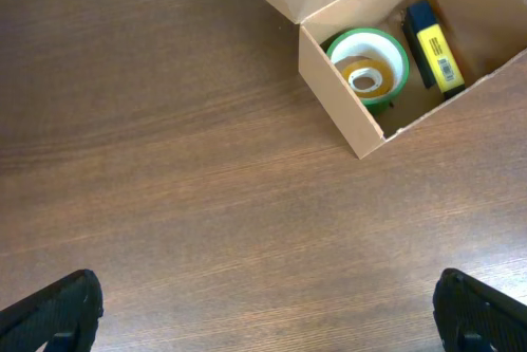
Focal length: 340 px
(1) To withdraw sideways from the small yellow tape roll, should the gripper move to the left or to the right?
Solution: left
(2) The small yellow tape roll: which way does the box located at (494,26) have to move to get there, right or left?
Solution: left
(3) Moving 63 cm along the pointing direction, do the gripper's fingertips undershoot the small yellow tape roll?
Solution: no
